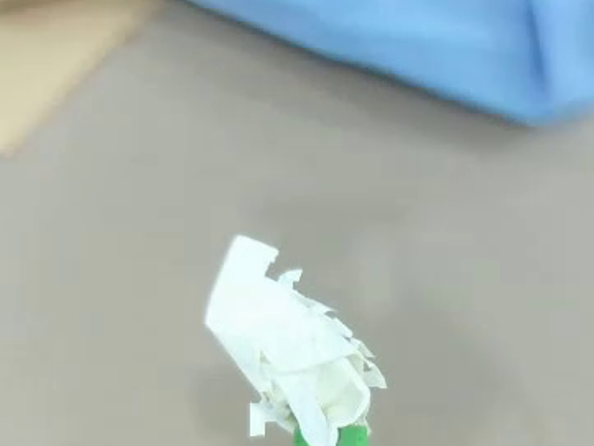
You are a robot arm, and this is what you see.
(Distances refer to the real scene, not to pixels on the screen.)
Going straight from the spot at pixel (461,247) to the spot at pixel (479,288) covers 23 millimeters.
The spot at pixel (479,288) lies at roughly 294 millimeters from the camera.
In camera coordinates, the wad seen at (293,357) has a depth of 126 millimeters.
